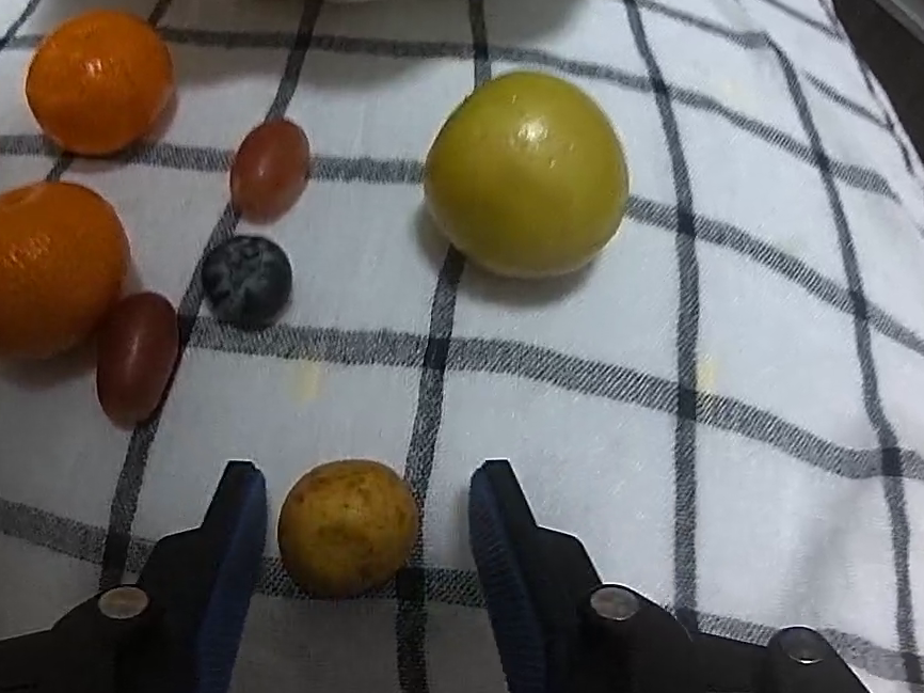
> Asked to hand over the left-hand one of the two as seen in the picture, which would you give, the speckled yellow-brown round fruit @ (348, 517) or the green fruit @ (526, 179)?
the speckled yellow-brown round fruit
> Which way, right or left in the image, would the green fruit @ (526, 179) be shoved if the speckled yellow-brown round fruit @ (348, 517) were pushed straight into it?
right
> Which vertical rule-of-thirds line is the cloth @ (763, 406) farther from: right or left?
left
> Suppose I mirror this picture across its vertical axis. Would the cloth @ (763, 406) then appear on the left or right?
left
